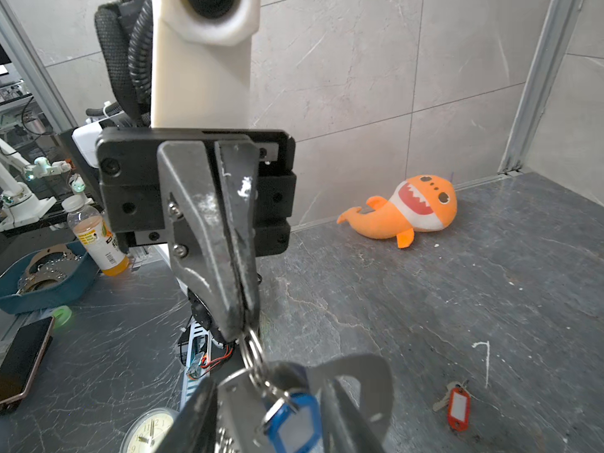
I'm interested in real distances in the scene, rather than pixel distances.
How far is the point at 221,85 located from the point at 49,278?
0.788 meters

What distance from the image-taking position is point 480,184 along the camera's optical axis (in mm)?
743

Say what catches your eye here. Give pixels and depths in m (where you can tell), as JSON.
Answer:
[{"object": "keyring", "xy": [254, 355]}, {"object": "blue-tagged key", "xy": [293, 429]}, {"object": "red-tagged key", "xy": [457, 405], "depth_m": 0.379}]

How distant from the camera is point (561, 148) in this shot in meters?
0.712

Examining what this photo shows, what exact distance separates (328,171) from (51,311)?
729 millimetres

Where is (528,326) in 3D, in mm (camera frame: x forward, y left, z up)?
(456, -330, -139)

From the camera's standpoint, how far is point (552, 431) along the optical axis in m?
0.357

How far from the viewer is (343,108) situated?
653 millimetres

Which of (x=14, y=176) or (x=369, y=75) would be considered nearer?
(x=369, y=75)

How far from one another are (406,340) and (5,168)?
132.5 centimetres

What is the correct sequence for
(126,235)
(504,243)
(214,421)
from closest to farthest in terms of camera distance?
(214,421) < (126,235) < (504,243)

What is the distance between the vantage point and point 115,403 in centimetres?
41.6

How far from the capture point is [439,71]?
2.174 ft

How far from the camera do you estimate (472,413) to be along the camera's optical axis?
14.78 inches

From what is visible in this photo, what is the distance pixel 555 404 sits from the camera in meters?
0.378

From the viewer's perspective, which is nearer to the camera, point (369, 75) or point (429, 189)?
point (429, 189)

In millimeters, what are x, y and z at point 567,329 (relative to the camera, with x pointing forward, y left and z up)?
(448, -375, -139)

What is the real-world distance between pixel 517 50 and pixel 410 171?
307 millimetres
